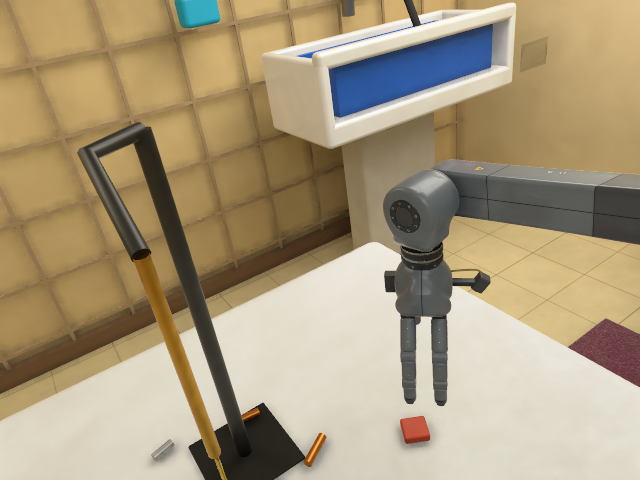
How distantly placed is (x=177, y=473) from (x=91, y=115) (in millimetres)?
1784

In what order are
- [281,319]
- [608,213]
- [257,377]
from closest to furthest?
[608,213], [257,377], [281,319]

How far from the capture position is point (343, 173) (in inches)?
120.93

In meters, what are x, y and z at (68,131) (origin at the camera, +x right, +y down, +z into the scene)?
(-1.093, -0.472, 2.142)

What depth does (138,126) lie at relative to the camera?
0.576m

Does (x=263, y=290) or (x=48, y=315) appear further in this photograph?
(x=263, y=290)

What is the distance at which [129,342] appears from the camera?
252.2 cm

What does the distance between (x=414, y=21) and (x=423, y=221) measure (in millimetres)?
1904

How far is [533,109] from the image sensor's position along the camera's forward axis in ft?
9.686

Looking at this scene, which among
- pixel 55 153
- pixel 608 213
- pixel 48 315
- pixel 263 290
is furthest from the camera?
pixel 263 290

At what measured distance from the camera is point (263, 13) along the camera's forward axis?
2.434 metres

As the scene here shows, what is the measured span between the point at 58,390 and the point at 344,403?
1.874 metres

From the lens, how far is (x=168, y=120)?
2362 mm

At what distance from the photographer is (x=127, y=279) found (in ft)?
8.305

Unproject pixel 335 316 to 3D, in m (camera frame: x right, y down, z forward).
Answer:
(0.037, 0.184, 1.185)

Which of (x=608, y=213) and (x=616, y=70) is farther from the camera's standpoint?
(x=616, y=70)

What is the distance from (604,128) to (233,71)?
77.90 inches

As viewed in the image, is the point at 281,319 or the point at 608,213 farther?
the point at 281,319

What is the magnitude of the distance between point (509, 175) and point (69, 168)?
2092 mm

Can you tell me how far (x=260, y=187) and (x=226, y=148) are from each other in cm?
31.0

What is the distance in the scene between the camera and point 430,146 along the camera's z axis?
2.700 m

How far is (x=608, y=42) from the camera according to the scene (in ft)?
8.073

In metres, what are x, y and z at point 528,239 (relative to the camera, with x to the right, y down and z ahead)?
(1.204, -0.003, 2.847)
